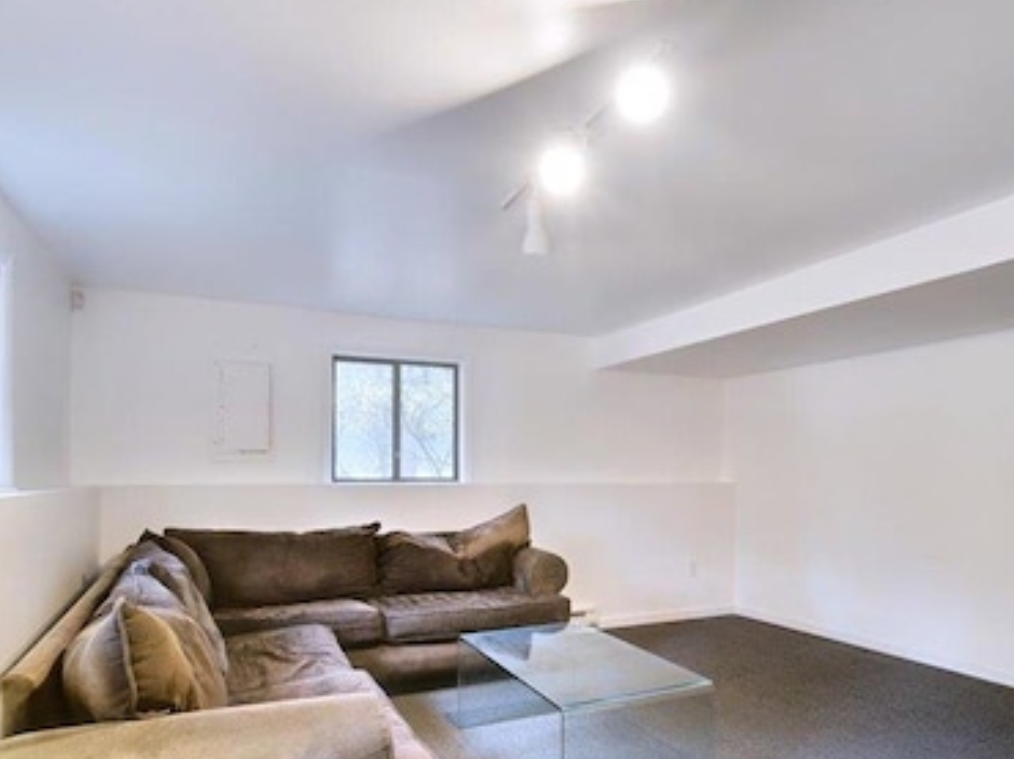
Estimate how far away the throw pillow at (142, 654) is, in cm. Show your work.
Opposite edges: (61, 680), (199, 680)
True size ≈ 31.9 cm
Size in pixels = 199 - 61 = 138 px
Focal length ≈ 700 px
Distance = focal length * true size / size in pixels = 700 * 31.9 / 138 = 161.8 cm
